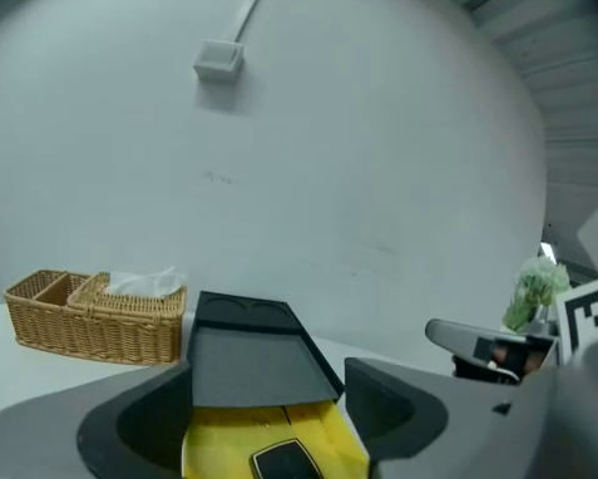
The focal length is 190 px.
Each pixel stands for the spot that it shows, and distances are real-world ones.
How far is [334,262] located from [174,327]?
1.233 ft

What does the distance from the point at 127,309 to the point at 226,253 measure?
0.788 ft

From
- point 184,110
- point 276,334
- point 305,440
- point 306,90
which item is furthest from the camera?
point 306,90

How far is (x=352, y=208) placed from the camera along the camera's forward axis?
18.51 inches

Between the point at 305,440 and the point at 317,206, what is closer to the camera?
the point at 305,440

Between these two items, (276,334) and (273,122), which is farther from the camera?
(273,122)

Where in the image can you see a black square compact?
[287,472]

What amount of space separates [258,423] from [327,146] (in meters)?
0.547

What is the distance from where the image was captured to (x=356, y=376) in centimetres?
7.1

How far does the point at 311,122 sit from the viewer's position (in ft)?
1.390

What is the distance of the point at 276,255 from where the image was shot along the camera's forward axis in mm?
438

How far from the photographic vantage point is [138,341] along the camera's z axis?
193 millimetres

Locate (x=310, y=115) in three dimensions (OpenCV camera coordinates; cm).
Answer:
(3.3, -29.3, 42.1)

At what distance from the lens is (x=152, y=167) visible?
34.9cm

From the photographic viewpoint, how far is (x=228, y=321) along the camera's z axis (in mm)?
292

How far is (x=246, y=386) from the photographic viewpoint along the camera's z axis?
0.617 feet

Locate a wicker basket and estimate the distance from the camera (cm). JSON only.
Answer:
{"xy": [100, 314], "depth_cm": 16.1}

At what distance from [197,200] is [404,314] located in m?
0.674

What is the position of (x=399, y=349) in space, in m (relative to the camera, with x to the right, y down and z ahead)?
(0.364, 0.369, 0.570)
